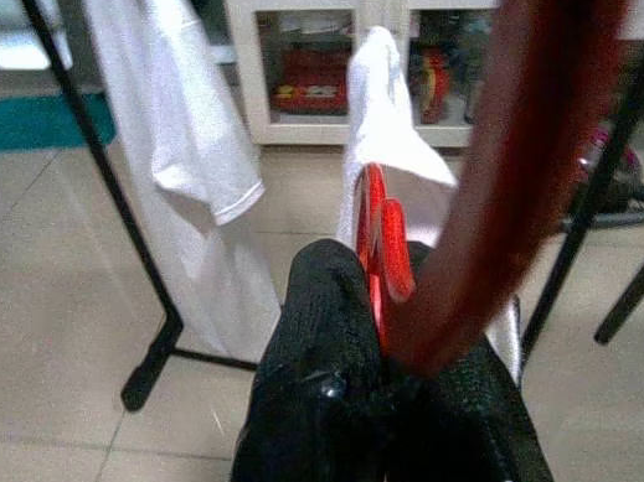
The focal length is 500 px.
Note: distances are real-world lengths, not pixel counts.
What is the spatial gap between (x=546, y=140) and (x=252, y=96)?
126.9 centimetres

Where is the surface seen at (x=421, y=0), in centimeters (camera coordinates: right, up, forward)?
(21.1, 51.3, 104.9)

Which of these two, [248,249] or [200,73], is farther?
[248,249]

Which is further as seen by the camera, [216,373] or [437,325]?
[216,373]

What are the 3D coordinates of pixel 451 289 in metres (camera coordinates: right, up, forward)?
(0.017, -0.007, 0.067)

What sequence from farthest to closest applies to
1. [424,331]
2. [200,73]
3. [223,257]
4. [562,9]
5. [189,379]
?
[189,379] > [223,257] > [200,73] > [424,331] > [562,9]

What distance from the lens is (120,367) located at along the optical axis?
939 mm

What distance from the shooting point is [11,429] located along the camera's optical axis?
87.8 cm

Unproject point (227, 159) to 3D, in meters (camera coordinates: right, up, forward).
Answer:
(-0.092, 0.080, 0.489)

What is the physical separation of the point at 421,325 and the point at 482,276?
1.3 cm

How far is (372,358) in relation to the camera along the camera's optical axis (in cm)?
7.0

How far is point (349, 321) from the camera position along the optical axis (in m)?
0.07

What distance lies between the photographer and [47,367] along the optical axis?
0.95 meters

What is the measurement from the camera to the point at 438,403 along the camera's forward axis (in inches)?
2.77

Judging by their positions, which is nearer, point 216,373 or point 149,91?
point 149,91

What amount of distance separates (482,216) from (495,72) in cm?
1.7

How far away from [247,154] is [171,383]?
1.850 ft

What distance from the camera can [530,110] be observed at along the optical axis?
0.186 feet

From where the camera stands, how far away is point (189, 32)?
1.396 feet

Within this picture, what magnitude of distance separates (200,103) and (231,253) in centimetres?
24.8

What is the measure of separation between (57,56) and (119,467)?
635 mm

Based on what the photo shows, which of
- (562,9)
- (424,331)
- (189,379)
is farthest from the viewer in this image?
(189,379)

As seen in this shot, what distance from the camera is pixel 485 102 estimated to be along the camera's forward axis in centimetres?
6.1
